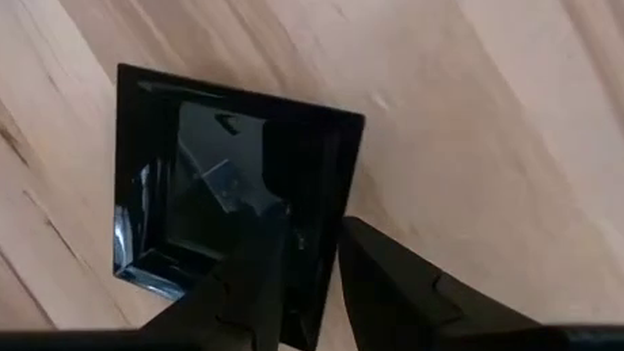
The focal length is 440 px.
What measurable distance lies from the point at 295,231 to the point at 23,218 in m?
0.11

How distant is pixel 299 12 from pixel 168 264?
8.1cm

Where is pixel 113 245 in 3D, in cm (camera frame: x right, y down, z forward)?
(-6.3, 2.2, 13.4)

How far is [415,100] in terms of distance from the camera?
104 millimetres

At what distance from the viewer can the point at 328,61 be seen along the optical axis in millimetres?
108

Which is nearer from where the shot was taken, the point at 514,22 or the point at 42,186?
the point at 514,22

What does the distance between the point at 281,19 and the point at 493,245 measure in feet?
0.24

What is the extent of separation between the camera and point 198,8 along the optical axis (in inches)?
4.46

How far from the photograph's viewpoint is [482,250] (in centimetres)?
10.9

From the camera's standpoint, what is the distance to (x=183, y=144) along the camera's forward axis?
0.12m

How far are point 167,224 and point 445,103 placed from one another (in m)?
0.08

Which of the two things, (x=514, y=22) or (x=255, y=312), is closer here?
(x=255, y=312)

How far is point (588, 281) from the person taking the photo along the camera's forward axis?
10.5cm

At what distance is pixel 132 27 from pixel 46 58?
36mm

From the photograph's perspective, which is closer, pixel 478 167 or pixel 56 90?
pixel 478 167

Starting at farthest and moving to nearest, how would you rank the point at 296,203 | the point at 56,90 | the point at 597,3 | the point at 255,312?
the point at 56,90 > the point at 296,203 > the point at 597,3 > the point at 255,312

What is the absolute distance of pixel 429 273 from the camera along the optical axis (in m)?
0.08

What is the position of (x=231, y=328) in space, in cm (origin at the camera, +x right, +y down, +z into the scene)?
(-1.1, 2.0, 5.7)

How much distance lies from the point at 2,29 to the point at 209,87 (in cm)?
8.4

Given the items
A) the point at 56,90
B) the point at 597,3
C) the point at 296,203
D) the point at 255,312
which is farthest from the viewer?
the point at 56,90

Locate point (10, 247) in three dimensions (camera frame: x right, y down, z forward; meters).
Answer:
(-0.118, 0.028, 0.162)

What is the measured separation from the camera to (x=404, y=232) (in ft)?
0.37

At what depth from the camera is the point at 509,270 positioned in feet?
0.36
